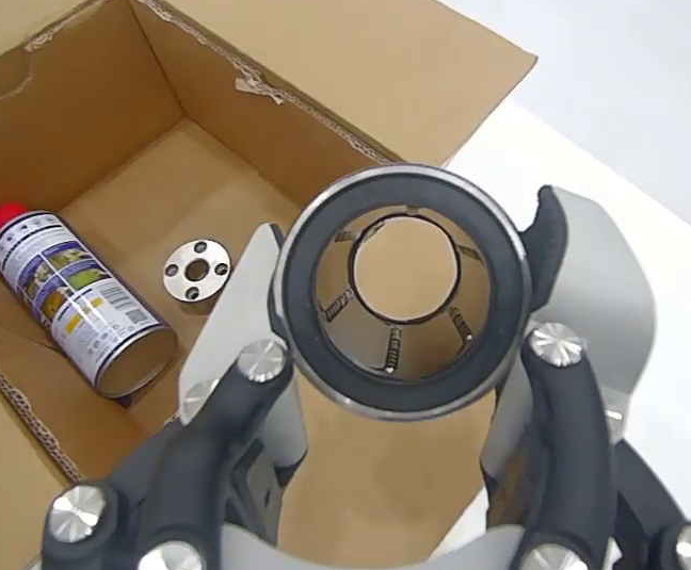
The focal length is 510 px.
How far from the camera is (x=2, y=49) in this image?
0.35 metres

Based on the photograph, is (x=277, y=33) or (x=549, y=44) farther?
(x=549, y=44)

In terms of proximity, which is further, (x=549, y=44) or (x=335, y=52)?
(x=549, y=44)

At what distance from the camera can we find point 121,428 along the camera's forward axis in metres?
0.36

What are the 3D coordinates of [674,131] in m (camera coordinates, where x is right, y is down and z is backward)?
(0.857, -0.397, -1.224)

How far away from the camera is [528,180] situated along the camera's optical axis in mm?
465

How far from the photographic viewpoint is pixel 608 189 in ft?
1.49

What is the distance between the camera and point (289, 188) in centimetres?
44.9

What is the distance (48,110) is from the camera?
40.8cm

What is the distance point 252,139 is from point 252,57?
0.10 meters

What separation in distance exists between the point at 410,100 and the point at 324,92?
0.05 metres

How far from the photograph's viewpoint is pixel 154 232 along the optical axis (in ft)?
1.53

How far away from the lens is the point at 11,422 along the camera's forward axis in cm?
25.5

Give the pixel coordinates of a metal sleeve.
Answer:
(404, 386)

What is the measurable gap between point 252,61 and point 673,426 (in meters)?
0.41

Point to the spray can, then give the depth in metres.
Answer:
(73,300), 0.378 metres

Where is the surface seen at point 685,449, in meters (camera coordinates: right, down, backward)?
(0.251, 0.124, -0.365)

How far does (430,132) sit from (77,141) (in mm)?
324

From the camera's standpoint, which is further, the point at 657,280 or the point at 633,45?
the point at 633,45
